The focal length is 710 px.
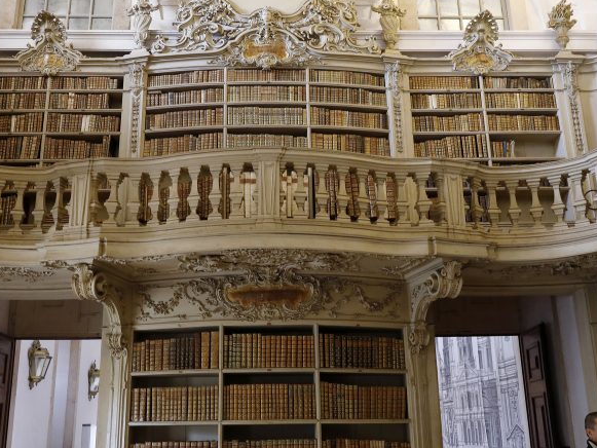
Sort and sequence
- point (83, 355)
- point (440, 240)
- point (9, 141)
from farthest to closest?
point (83, 355) → point (9, 141) → point (440, 240)

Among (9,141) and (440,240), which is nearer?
(440,240)

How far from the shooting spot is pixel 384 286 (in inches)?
249

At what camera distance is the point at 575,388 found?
6.82m

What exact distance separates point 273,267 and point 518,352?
3711mm

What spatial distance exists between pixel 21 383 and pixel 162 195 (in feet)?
19.8

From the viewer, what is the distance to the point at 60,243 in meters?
5.40

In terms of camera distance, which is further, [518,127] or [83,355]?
[83,355]

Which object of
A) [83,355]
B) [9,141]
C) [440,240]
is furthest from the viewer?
[83,355]

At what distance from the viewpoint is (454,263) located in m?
5.67

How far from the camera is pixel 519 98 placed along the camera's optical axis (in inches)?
285

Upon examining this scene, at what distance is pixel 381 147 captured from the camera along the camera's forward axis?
7.02 metres

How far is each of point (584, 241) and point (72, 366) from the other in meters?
9.26

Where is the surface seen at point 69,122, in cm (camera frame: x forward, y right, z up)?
(696, -227, 100)

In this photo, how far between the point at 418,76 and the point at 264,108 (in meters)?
1.66

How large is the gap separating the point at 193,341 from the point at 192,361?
0.16 meters

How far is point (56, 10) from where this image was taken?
26.3 ft

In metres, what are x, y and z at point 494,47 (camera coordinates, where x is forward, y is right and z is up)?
(7.22, 2.01, 1.80)

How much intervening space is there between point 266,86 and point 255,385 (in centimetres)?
293

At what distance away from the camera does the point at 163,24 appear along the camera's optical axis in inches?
298

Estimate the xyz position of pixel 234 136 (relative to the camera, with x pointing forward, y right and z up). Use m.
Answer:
(6.84, -0.62, 0.85)

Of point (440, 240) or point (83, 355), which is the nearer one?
point (440, 240)

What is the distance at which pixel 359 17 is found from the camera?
305 inches
